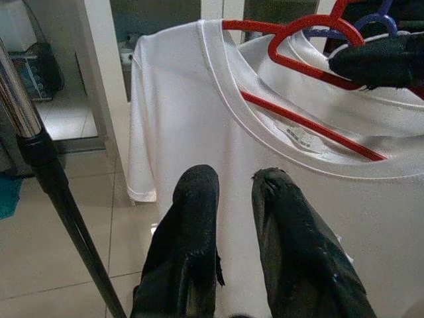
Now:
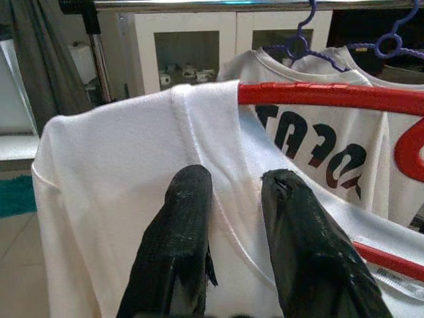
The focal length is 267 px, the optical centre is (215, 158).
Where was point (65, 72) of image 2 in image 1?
out of view
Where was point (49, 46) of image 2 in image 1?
out of view
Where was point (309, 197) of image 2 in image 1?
on the gripper
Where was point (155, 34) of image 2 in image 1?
out of view
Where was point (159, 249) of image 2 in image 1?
on the gripper
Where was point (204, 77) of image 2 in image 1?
hidden
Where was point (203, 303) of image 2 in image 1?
on the gripper
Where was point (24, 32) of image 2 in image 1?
out of view
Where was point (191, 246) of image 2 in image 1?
on the gripper
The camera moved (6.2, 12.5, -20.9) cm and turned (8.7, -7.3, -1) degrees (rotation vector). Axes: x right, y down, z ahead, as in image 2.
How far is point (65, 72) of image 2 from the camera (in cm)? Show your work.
Match in image 1: out of view, so can't triangulate
Depth: about 109.2 cm
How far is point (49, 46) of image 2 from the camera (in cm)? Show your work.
Match in image 1: out of view, so can't triangulate
Depth: about 103.5 cm
